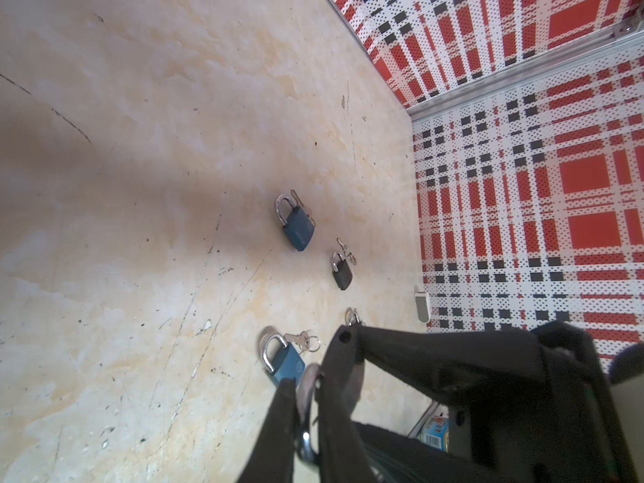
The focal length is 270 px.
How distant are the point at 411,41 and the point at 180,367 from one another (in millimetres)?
712

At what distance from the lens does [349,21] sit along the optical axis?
55.0cm

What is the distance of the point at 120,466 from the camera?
16.5 centimetres

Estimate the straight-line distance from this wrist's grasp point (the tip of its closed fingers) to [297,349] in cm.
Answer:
22.5

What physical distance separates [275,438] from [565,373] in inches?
4.54

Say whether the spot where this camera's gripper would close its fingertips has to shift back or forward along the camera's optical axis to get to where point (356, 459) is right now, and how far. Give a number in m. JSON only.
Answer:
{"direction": "back", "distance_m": 0.032}

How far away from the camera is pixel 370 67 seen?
1.854ft

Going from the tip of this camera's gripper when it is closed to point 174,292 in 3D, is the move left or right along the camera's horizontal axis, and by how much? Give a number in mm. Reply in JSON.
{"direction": "left", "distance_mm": 107}

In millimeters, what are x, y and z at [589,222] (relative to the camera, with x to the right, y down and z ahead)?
(559, -37, 605)

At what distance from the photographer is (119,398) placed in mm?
167

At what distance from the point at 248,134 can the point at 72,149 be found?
0.151m

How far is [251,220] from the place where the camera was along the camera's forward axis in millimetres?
271

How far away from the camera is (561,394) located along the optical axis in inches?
4.24

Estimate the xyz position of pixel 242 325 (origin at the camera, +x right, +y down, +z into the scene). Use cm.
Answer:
(-7.4, 7.4, 25.1)

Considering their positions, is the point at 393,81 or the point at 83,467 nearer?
the point at 83,467

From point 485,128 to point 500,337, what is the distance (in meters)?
0.765

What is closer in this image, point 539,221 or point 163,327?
point 163,327

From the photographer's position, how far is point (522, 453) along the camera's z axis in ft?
0.372

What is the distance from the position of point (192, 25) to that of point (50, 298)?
9.18 inches

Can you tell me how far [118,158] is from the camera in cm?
17.9

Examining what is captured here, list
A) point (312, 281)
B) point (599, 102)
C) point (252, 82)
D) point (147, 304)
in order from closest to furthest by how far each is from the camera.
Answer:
point (147, 304) < point (252, 82) < point (312, 281) < point (599, 102)

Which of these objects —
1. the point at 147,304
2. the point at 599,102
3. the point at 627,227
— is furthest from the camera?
the point at 599,102

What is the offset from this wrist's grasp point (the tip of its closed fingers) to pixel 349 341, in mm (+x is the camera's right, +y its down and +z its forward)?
(18, -9, 27)

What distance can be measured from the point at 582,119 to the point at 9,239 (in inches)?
35.97

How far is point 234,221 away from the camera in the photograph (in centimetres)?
25.4

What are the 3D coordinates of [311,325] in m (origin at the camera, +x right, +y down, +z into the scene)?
(-0.013, 0.095, 0.333)
